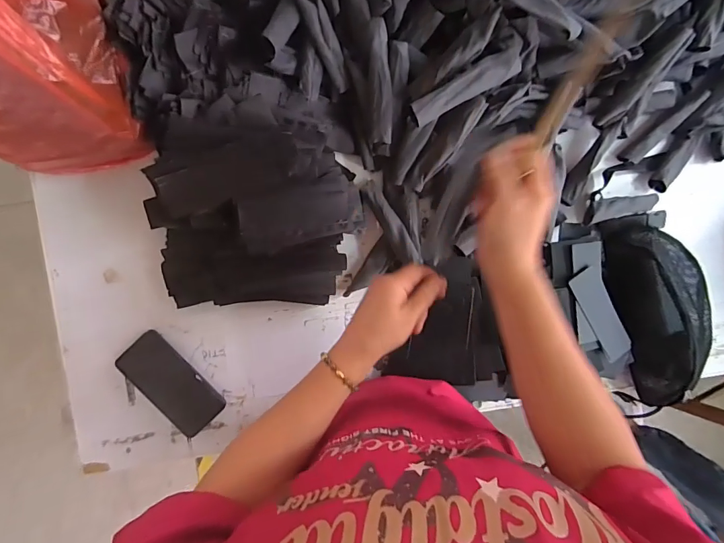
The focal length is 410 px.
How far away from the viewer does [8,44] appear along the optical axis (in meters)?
0.36

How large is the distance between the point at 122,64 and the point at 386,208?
389 millimetres

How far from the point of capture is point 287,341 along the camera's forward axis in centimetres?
65.6

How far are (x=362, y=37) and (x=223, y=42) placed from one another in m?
0.17

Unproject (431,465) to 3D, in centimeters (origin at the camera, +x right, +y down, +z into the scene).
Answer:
(5.3, 14.8, 31.5)

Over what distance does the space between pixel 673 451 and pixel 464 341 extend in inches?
44.34

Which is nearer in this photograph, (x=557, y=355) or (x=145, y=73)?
(x=557, y=355)

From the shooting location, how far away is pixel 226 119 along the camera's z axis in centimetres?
51.6

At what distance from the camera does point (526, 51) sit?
0.55 metres

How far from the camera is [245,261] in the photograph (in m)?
0.60

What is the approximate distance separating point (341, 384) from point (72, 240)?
0.49 m

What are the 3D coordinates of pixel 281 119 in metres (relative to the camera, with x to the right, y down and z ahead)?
(-0.110, -0.208, 0.552)

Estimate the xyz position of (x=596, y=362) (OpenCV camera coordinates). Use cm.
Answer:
(36.4, 14.1, 64.0)

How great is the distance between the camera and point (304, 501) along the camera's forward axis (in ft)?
0.96

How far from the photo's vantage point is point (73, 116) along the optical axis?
46.2 cm

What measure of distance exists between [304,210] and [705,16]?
0.63 m

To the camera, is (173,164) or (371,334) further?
(173,164)

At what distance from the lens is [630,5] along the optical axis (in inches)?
20.75

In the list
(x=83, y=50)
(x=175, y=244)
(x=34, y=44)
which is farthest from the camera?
(x=175, y=244)

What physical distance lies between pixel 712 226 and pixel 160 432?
1.07 m

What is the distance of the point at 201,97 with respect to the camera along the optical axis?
50.8cm

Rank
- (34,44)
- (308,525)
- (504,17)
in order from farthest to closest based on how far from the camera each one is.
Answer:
(504,17)
(34,44)
(308,525)

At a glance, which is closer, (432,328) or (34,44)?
(34,44)
